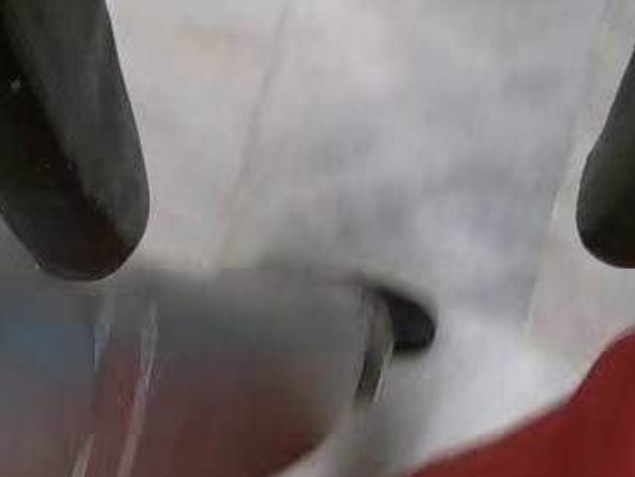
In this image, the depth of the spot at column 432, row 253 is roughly 0.645 metres.
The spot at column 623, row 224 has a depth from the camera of 0.092 metres.
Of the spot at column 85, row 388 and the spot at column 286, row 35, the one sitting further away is the spot at column 286, row 35.
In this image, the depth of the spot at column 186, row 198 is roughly 0.681 metres.
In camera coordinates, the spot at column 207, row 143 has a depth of 0.683 metres.
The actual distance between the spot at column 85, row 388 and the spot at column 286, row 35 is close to 0.595 metres.
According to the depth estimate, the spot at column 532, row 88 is 0.648 metres from the camera.
